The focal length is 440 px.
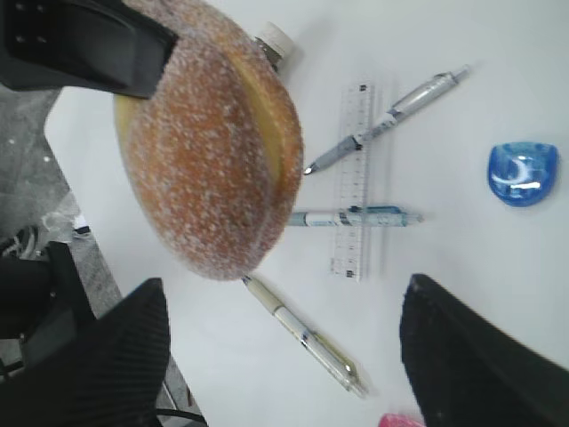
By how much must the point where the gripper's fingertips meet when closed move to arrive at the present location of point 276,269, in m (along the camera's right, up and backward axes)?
(-0.007, -0.039, -0.260)

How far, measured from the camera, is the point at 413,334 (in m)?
0.11

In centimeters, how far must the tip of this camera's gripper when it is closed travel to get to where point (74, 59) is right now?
9.3

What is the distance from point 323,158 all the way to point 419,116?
0.08m

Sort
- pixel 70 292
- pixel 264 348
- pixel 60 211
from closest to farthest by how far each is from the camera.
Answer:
pixel 264 348 < pixel 70 292 < pixel 60 211

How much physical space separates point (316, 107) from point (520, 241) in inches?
7.75

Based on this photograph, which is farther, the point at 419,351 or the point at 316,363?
the point at 316,363

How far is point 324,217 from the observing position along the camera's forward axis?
0.35m

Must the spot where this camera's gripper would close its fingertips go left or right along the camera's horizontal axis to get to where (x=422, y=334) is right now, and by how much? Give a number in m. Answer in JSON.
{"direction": "right", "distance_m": 0.033}

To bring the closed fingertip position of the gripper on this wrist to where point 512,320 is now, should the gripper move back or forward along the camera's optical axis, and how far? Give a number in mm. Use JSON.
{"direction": "forward", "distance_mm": 149}

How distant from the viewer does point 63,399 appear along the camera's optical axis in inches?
2.62

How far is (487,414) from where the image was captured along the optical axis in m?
0.07

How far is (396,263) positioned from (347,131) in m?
0.11

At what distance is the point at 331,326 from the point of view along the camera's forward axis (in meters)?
0.34

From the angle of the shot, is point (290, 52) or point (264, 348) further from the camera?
point (290, 52)

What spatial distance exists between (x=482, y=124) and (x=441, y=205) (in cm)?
6.2

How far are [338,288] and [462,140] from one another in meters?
0.14

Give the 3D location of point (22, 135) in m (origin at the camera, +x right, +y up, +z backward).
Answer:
(-1.330, 0.307, -2.220)

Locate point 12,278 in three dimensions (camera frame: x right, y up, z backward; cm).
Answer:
(-31.3, -9.4, -50.4)

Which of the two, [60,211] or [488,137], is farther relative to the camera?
[60,211]

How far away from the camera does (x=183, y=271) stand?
1.483 ft

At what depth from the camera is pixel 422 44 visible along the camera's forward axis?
34.1cm

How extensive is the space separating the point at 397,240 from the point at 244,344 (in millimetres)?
167

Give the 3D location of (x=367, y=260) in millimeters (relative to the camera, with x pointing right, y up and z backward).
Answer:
(62, -48, -333)

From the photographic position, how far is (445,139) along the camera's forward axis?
12.44 inches

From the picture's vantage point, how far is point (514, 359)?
0.08m

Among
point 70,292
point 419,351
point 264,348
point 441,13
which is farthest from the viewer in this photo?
point 70,292
